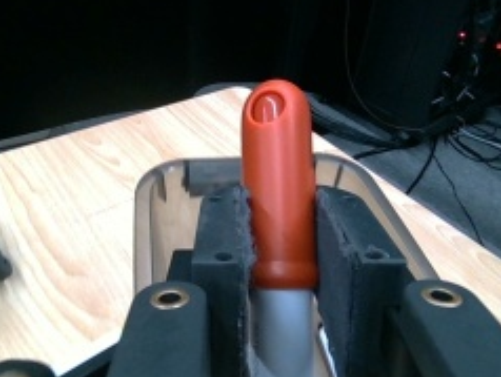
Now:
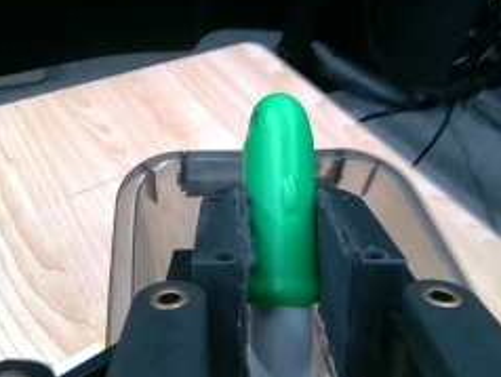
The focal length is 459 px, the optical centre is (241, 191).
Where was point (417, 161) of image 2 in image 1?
[407, 192]
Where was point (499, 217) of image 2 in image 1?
[491, 243]
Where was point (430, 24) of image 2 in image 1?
[406, 67]
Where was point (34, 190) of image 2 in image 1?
[57, 213]
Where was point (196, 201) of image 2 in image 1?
[197, 201]
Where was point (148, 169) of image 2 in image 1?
[158, 172]
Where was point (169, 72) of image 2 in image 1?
[168, 113]
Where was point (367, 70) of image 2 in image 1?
[352, 113]
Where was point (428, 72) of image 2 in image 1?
[409, 112]
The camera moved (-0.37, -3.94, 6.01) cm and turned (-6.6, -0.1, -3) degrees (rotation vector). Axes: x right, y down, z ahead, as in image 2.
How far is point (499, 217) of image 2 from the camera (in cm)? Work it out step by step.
Match in image 1: (491, 243)
Lens distortion: small
Corrected for the turn = (491, 243) rotated by (6.6, 0.1, 3) degrees = (488, 203)
Parallax in y = 203 − 217 = -14 px
Pixels from centre = 203 − 191 = 12 px
Depth = (focal length × move down − pixels from centre × move ahead) ÷ parallax = (459 × (-3.94) − 12 × 6.01) ÷ (-14) = (-1808.46 − 72.12) ÷ (-14) = -1880.58 ÷ (-14) = 134.3 cm
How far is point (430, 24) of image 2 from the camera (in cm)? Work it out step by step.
Match in image 1: (406, 67)
Lens distortion: small
Corrected for the turn = (406, 67) rotated by (6.6, 0.1, 3) degrees = (421, 17)
Parallax in x = 421 − 430 = -9 px, too small to triangulate
Depth ≈ 146.4 cm
